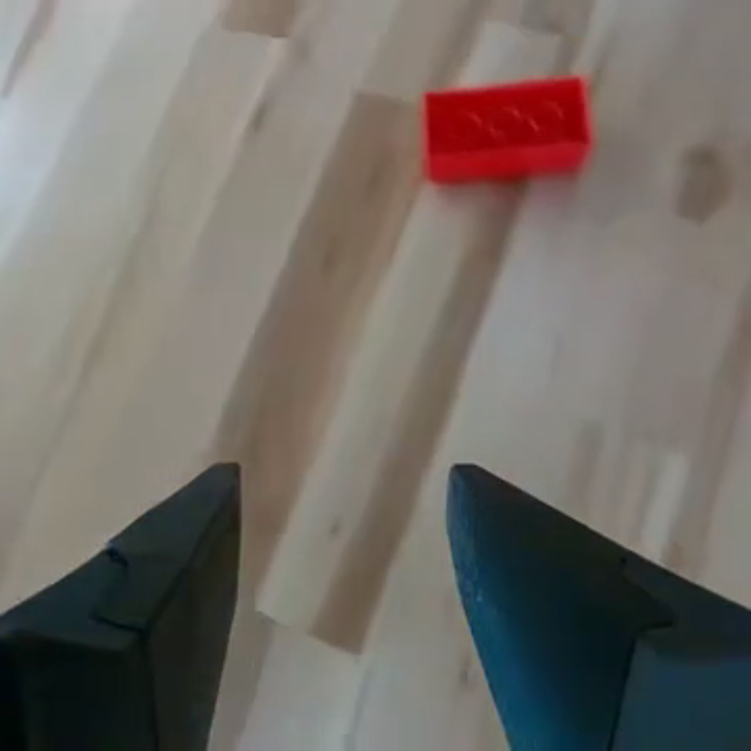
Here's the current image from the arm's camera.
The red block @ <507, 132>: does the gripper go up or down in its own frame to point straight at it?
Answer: You'd move up.
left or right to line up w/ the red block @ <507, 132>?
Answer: Pretty sure it's right.
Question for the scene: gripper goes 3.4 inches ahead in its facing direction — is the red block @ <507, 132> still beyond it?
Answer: yes
